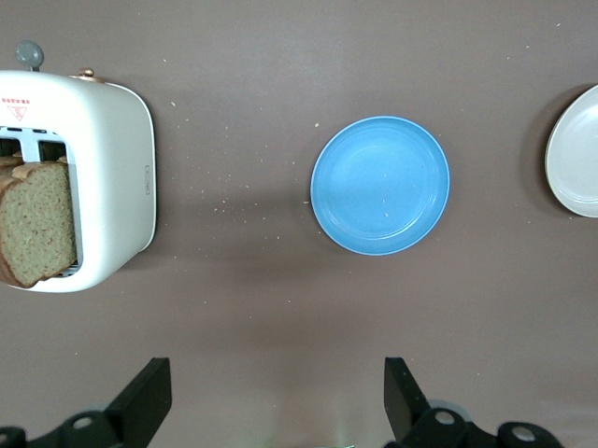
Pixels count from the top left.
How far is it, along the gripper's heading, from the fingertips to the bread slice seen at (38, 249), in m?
0.173m more.
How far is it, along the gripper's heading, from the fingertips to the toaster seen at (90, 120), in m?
0.192m more.
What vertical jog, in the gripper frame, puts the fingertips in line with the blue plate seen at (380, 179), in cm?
In the tool frame, the vertical correction needed to align with the blue plate seen at (380, 179) is 10.0cm up.
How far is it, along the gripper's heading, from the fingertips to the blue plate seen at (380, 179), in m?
0.371m more.
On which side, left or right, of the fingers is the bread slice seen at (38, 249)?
Left for the bread slice seen at (38, 249).
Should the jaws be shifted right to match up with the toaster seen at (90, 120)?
No.
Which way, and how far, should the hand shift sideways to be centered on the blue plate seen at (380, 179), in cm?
Should be 12.3cm to the right.
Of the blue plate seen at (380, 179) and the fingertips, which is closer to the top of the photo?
The blue plate seen at (380, 179) is closer to the top edge than the fingertips.
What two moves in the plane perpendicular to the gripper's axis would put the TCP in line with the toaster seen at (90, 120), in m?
In the gripper frame, pointing the fingers straight at the toaster seen at (90, 120) calls for a shift of 0.193m to the left and 0.148m up.
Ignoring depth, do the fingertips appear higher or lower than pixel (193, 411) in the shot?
The fingertips are higher in the shot.
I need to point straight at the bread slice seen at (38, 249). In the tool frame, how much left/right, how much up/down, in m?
It's 0.235m to the left and 0.027m up in the gripper's frame.
